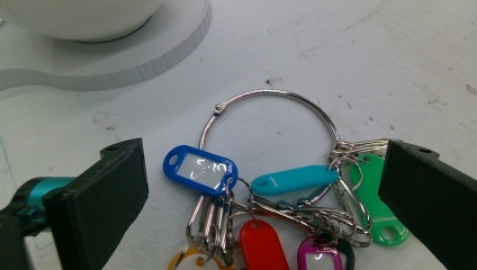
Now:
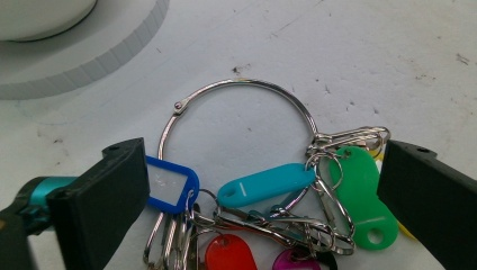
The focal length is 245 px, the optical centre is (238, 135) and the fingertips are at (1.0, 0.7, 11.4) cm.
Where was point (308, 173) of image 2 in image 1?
[332, 172]
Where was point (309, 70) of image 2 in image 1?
[334, 87]
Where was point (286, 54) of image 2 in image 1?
[313, 72]
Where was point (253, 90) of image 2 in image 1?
[284, 100]
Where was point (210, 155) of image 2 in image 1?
[245, 152]
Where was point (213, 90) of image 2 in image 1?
[248, 97]
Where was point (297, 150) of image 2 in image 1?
[321, 154]
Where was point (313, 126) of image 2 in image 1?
[336, 135]
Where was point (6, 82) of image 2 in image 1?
[72, 75]
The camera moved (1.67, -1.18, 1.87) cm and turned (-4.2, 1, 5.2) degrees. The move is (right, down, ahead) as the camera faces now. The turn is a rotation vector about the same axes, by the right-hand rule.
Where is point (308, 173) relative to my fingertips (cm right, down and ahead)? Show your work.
Same point in image 1: (332, 172)
Lens distortion: small
Corrected for the turn = (332, 172) rotated by (4.2, -1, -5.2) degrees = (329, 145)
Parallax in y = 145 - 173 = -28 px
Pixels from centre = 145 - 135 = 10 px
Depth = (focal length * move down - pixels from centre * move ahead) / parallax = (245 * (-1.18) - 10 * 1.87) / (-28) = (-289.1 - 18.7) / (-28) = -307.8 / (-28) = 11.0 cm
Right of the camera = (x - centre x) * depth / focal length = (308 - 238) * 11.0 / 245 = 3.1 cm
Down from the camera = (y - centre y) * depth / focal length = (173 - 135) * 11.0 / 245 = 1.7 cm
Offset = (right, down, depth) - fingertips = (3.1, 1.7, 11.0) - (1.0, 0.7, 11.4) = (2.1, 1.0, -0.4) cm
Would closing now pinch that exact spot? maybe
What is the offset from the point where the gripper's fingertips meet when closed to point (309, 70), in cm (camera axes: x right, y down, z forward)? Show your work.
Same point in image 1: (334, 87)
Lens distortion: small
Corrected for the turn = (334, 87) rotated by (4.2, -1, -5.2) degrees = (325, 60)
Parallax in x = 325 - 309 = 16 px
Pixels from centre = 325 - 238 = 87 px
Depth = (focal length * move right - pixels from centre * move ahead) / parallax = (245 * 1.67 - 87 * 1.87) / 16 = (409.15 - 162.69) / 16 = 246.46 / 16 = 15.4 cm
Right of the camera = (x - centre x) * depth / focal length = (309 - 238) * 15.4 / 245 = 4.5 cm
Down from the camera = (y - centre y) * depth / focal length = (70 - 135) * 15.4 / 245 = -4.1 cm
Offset = (right, down, depth) - fingertips = (4.5, -4.1, 15.4) - (1.0, 0.7, 11.4) = (3.5, -4.8, 4.0) cm
Would closing now pinch that exact spot? no
